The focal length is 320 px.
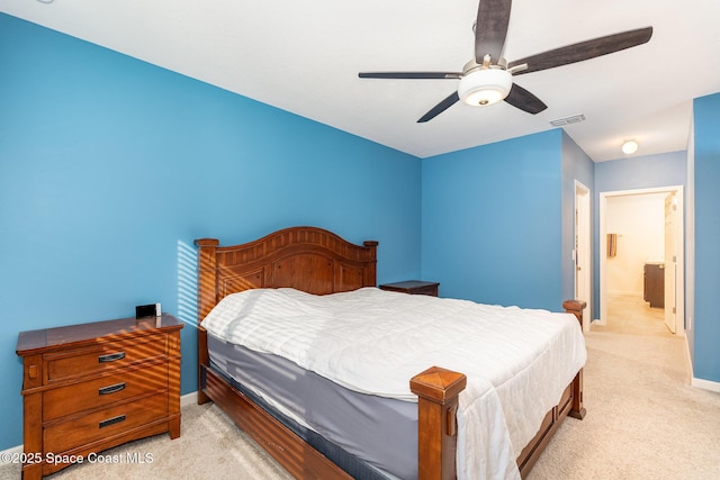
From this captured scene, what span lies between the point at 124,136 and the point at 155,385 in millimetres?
1766

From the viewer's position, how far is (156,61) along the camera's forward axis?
97.3 inches

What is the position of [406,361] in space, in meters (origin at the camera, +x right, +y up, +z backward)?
(0.21, -0.55, -1.47)

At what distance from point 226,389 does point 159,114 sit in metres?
2.15

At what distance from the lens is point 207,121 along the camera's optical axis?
2801 mm

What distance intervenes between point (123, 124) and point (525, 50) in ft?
9.64

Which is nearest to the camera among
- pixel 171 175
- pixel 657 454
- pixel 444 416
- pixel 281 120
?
pixel 444 416

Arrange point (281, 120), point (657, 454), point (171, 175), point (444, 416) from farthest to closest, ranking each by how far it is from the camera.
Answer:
point (281, 120)
point (171, 175)
point (657, 454)
point (444, 416)

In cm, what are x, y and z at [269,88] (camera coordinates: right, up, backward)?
(-81, 135, -288)

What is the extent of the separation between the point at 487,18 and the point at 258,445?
267cm

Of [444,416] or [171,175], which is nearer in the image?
[444,416]

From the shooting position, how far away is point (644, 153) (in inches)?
193

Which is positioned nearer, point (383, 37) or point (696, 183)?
point (383, 37)

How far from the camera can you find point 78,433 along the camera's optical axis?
1805 millimetres

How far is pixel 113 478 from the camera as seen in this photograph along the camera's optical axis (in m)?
1.78

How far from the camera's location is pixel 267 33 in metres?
2.12

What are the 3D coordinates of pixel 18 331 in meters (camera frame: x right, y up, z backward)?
(-2.08, -0.56, -1.97)

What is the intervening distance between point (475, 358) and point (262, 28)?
2311mm

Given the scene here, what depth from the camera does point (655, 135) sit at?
4062 mm

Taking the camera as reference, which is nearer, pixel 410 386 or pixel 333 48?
pixel 410 386

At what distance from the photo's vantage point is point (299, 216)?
348 cm

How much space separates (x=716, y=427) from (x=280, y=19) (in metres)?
4.07

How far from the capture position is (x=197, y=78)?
8.94 ft
